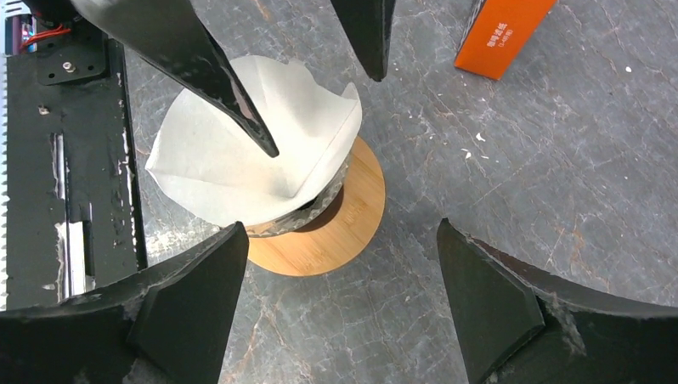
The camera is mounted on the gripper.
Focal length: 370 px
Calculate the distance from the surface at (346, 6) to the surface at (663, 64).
That's roughly 17.6 in.
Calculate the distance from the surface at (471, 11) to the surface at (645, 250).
That's roughly 11.9 in.
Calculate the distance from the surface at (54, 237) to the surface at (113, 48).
That's roughly 8.4 in.
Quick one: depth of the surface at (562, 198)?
The depth is 14.3 in.
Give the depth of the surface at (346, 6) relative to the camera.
It's about 6.7 in away.
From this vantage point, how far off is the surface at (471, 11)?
15.8 in from the camera.
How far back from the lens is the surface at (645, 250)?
Close to 13.7 in.
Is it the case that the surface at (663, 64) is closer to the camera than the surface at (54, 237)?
No.
